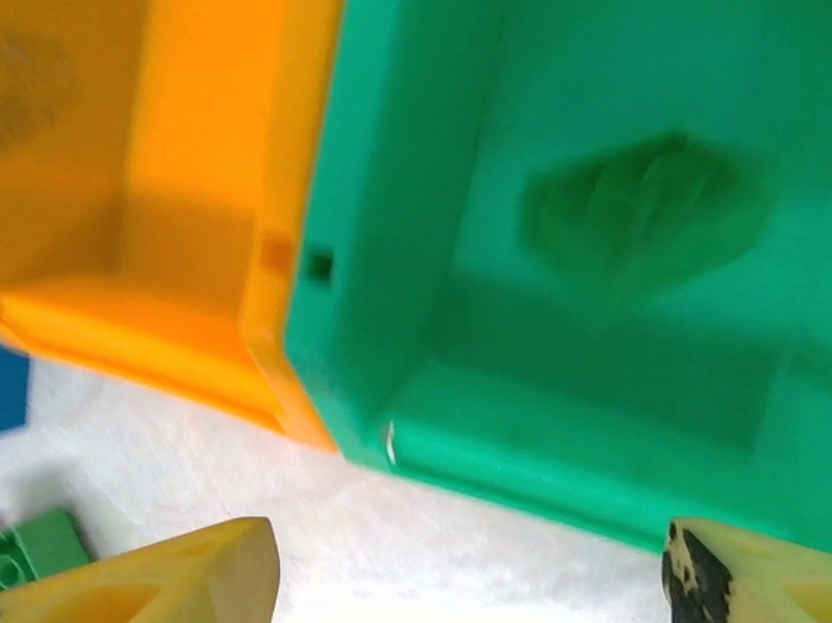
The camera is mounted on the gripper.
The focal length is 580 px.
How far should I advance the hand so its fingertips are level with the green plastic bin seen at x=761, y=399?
Close to 68mm.

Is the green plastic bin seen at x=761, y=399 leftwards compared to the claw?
nope

